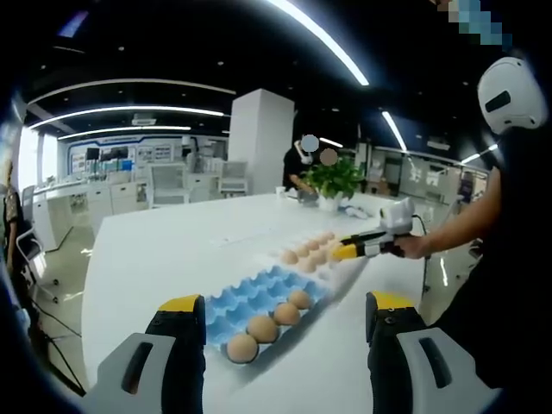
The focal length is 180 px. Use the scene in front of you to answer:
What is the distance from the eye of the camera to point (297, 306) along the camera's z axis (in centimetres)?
27.3

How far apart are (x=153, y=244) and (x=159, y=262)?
0.127 metres

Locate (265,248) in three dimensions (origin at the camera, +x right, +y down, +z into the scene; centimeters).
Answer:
(-5.4, 11.8, 56.2)

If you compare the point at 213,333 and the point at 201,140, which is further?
the point at 201,140

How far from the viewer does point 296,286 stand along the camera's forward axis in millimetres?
351

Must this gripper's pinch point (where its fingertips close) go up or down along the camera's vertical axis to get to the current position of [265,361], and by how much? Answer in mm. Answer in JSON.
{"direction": "down", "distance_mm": 168}

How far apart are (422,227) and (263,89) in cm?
369.6

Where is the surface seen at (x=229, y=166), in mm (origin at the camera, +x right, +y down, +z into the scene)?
(-868, -737, 2879)

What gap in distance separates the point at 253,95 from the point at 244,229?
3660 millimetres

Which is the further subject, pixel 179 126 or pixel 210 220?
pixel 179 126

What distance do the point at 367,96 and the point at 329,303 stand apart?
4235 millimetres

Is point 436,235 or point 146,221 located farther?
point 146,221

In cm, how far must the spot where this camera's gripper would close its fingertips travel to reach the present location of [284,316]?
15.9

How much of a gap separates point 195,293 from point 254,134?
3.557 meters

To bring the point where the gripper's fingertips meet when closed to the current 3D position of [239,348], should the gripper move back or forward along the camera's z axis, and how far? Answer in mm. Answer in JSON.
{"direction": "forward", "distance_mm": 55}

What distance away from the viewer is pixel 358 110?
3.974m

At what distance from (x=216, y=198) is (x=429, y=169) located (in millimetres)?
5897

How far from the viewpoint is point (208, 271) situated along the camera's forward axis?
0.411 meters

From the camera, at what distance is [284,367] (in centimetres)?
19.0

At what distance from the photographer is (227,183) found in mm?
2856

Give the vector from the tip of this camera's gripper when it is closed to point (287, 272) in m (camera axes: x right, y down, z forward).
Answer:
(0.014, 0.087, 0.272)

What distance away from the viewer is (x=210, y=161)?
3335mm

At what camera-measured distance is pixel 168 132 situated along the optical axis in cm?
584.1

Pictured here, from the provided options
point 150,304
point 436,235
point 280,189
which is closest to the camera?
point 150,304

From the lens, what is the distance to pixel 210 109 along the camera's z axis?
442.9cm

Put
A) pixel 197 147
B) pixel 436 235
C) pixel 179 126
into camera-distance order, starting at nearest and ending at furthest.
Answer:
1. pixel 436 235
2. pixel 179 126
3. pixel 197 147

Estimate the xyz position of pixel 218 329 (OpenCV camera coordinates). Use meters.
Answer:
(-0.098, 0.183, 0.226)
